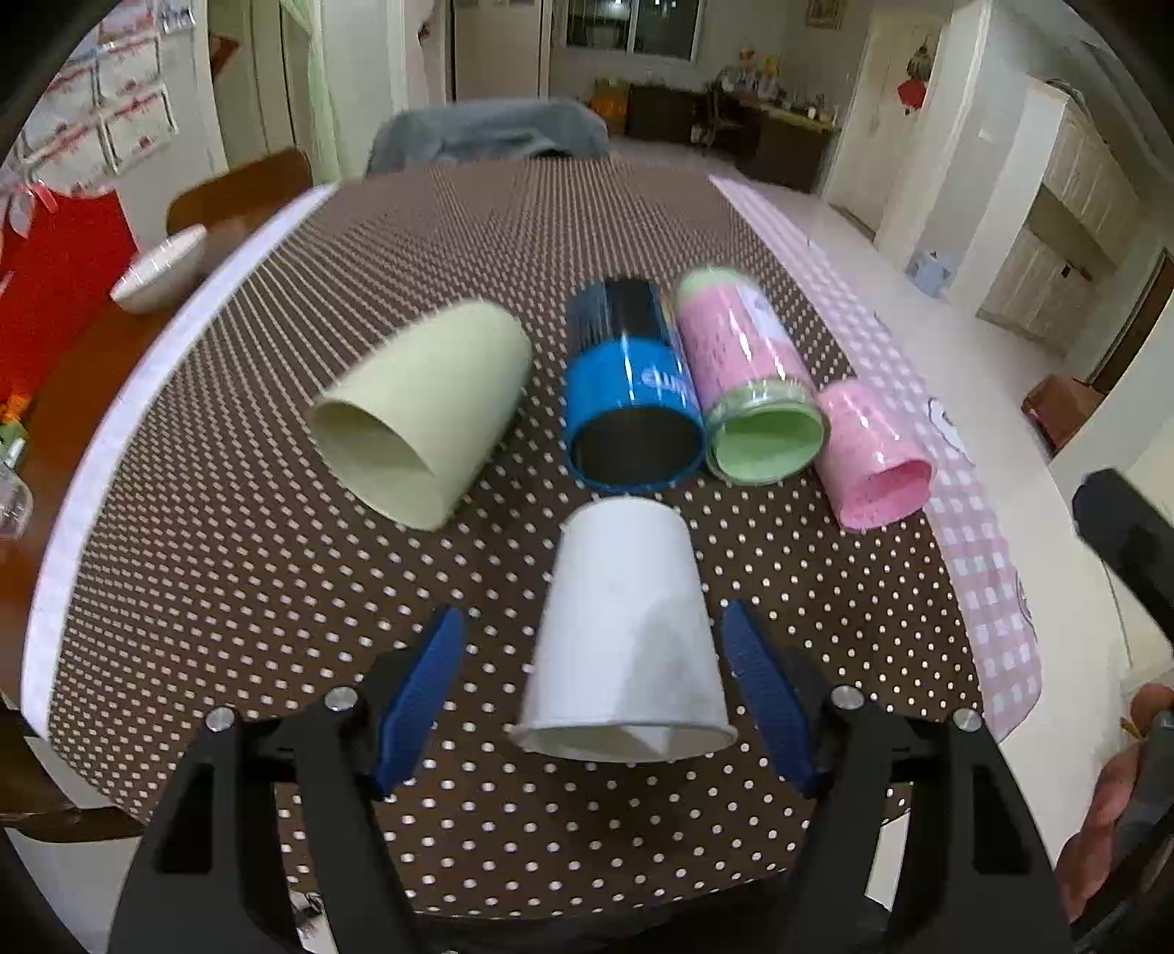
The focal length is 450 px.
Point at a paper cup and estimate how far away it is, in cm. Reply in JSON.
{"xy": [624, 631], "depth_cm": 13.1}
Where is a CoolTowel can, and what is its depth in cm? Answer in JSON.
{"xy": [631, 389], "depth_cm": 18.4}
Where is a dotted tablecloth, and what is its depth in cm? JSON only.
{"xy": [257, 587], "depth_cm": 18.1}
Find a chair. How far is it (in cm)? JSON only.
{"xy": [484, 132], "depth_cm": 68.9}
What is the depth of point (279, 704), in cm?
15.1
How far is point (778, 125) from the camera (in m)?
2.49
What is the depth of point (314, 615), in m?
0.18
